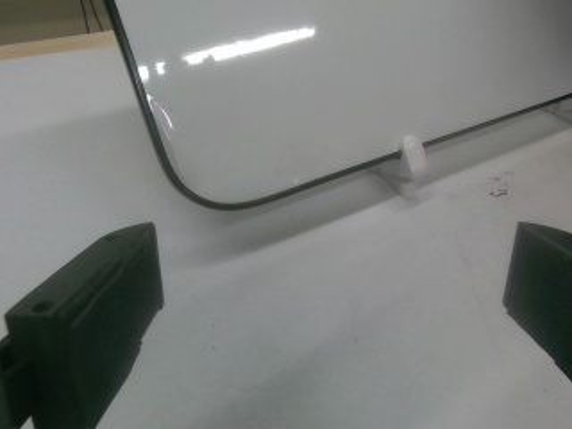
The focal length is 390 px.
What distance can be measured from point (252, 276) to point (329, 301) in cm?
3.7

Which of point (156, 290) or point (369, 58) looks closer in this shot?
point (156, 290)

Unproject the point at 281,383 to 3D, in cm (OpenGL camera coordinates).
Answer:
(-0.2, -6.5, -14.9)

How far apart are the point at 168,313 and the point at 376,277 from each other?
9.5 centimetres

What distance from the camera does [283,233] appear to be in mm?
201

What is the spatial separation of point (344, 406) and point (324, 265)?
64 millimetres

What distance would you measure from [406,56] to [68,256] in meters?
0.199

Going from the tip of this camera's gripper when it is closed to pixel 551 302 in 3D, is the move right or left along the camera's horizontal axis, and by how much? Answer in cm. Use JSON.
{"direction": "right", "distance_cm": 4.3}

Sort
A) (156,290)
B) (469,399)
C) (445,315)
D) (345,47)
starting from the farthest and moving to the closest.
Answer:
(345,47) → (445,315) → (469,399) → (156,290)

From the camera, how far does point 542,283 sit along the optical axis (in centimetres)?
8.1

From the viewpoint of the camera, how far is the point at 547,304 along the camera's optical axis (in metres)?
0.080

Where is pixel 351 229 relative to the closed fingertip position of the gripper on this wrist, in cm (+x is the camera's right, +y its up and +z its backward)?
(2.3, 0.0, -9.1)

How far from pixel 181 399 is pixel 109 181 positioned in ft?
0.442

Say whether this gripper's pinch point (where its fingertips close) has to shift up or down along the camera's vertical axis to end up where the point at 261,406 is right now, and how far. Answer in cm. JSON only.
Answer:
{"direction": "down", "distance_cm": 6.4}

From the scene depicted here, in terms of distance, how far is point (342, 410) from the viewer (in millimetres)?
143

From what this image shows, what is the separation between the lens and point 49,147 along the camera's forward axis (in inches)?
9.63

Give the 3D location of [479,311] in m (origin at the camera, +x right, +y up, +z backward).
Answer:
(0.087, -0.044, -0.172)

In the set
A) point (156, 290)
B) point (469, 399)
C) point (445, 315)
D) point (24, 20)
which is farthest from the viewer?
point (24, 20)

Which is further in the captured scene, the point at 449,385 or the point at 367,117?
the point at 367,117

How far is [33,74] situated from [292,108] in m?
0.244

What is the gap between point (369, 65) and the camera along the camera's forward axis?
0.196 m

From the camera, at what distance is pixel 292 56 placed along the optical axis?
0.595 ft

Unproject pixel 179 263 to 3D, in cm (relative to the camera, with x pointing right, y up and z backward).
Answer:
(-5.1, -2.4, -18.7)

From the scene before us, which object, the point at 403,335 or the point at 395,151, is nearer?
the point at 403,335

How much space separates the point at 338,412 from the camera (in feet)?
0.467

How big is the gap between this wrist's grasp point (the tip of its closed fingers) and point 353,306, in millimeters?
70

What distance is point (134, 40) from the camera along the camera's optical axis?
157 millimetres
